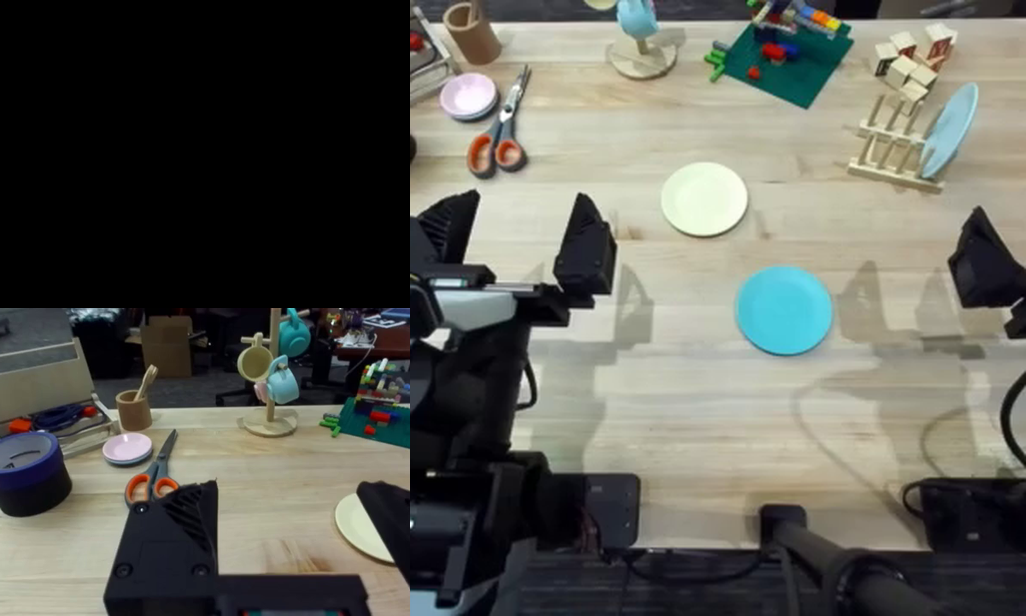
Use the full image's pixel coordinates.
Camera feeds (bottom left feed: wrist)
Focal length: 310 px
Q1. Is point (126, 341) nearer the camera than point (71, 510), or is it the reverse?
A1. Point (71, 510)

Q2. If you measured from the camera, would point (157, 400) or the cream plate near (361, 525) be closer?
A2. The cream plate near (361, 525)

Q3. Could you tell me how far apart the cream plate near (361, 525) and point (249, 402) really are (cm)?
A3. 225.1 cm

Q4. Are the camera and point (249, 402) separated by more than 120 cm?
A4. Yes

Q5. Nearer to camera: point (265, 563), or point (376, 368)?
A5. Point (265, 563)

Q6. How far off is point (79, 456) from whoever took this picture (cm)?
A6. 53.2 cm

